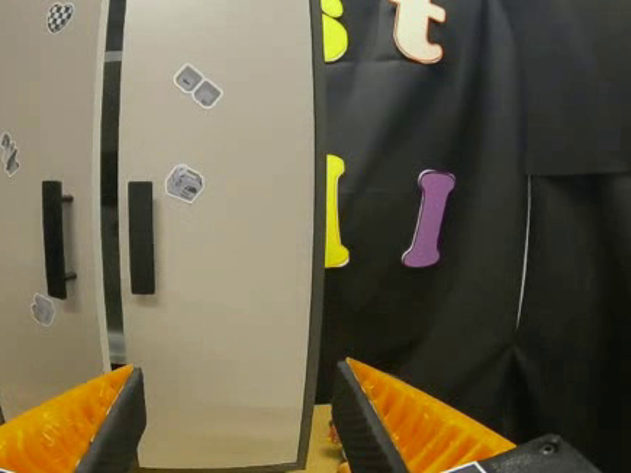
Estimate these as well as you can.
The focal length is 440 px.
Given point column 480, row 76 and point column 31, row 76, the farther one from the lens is point column 480, row 76.
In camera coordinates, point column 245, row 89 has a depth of 487mm.
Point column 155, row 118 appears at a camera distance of 467mm.
